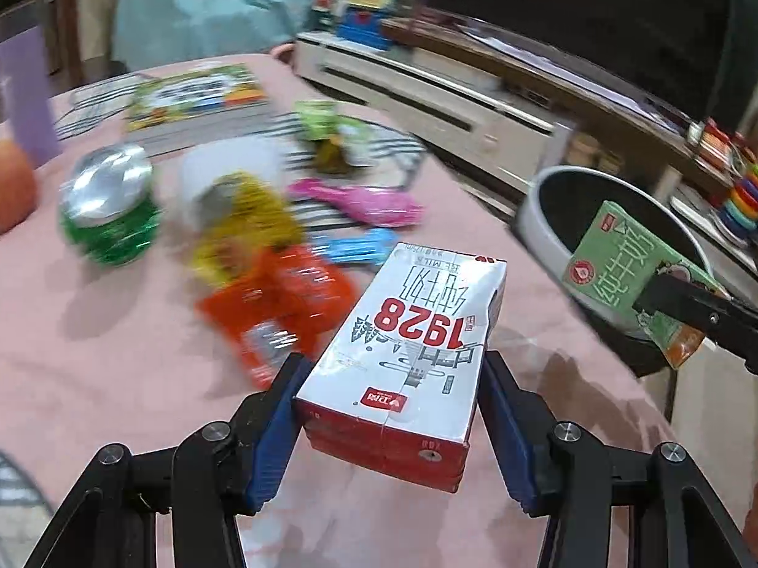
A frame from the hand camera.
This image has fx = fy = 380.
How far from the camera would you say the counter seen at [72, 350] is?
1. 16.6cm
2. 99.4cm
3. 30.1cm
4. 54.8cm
1
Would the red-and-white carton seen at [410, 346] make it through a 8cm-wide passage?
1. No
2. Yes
2
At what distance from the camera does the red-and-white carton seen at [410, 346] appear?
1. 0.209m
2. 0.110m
2
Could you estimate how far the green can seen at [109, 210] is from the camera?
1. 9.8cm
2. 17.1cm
2
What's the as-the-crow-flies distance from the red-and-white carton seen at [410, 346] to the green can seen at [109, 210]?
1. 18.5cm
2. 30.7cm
1
